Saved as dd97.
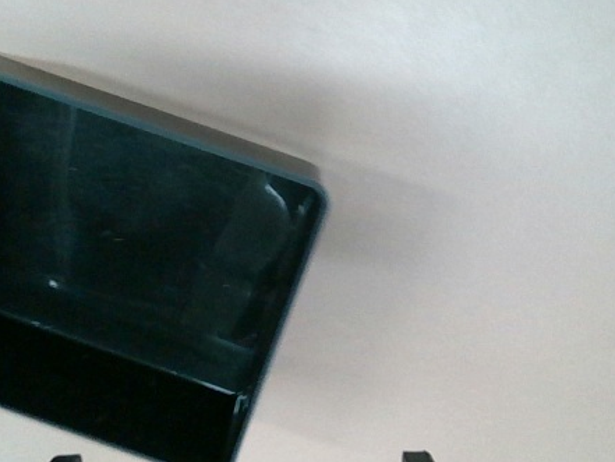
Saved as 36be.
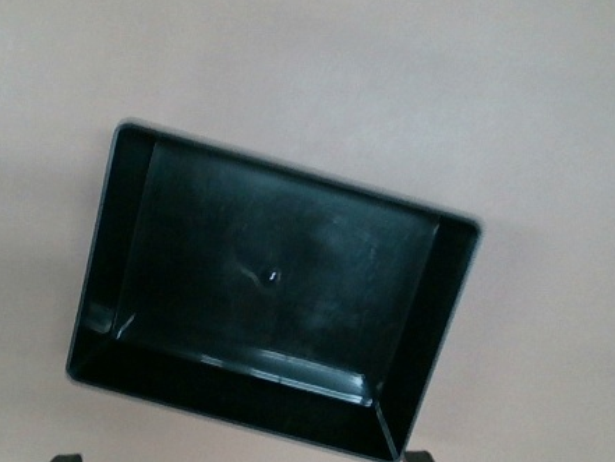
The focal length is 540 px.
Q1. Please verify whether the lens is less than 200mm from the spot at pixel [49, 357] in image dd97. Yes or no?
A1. no

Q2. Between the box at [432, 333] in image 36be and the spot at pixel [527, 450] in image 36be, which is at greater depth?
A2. the spot at pixel [527, 450] in image 36be

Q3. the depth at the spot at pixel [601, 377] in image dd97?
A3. 443mm

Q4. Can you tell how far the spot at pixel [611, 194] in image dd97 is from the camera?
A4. 401mm

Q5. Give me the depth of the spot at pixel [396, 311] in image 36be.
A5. 576mm

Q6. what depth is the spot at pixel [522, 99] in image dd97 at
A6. 388mm

